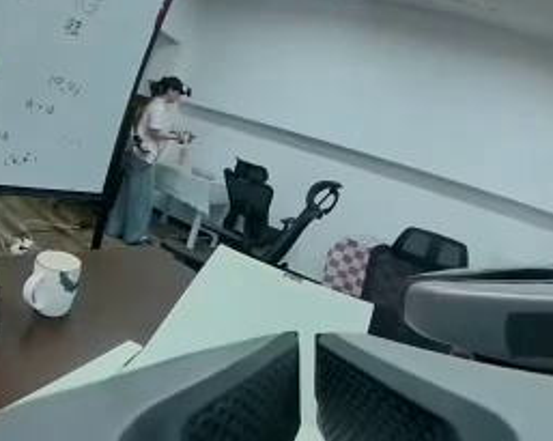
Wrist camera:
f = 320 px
Operator: Of the point at x=140, y=282 and the point at x=175, y=164, which has the smaller depth?
Robot: It's the point at x=140, y=282.
Operator: Of the point at x=199, y=89 and the point at x=495, y=35, which has the smaller depth?
Robot: It's the point at x=495, y=35.
Operator: Of the point at x=295, y=181 and the point at x=91, y=371, which has the smaller depth?
Robot: It's the point at x=91, y=371.
Operator: i need the depth for the point at x=289, y=138
Robot: 3.34 meters or so.
Operator: How distant is the point at x=91, y=371 from the point at x=295, y=181?
Robot: About 3.09 meters.
Operator: Please give distance of the point at x=495, y=35 from the point at x=175, y=164.
Robot: approx 3.52 meters
Operator: Please give distance of the point at x=289, y=138 from the point at x=140, y=282.
Robot: I'd say 2.83 meters.
